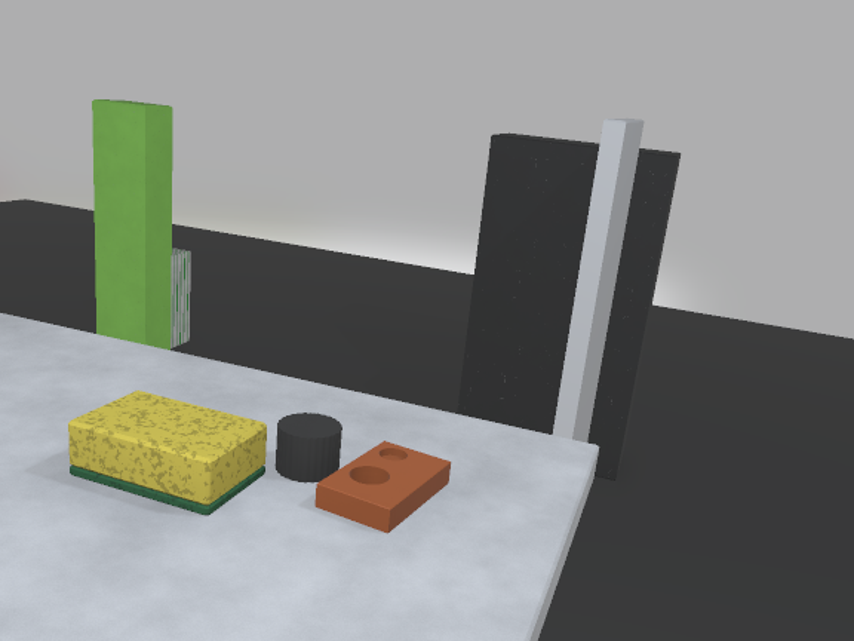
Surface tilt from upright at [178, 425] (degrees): 90
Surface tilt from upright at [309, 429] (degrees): 90
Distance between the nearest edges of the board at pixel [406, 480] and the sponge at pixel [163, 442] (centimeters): 5
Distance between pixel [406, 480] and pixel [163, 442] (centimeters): 15
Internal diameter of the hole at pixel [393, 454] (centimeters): 2
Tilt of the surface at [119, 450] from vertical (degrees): 0
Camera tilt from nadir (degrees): 75
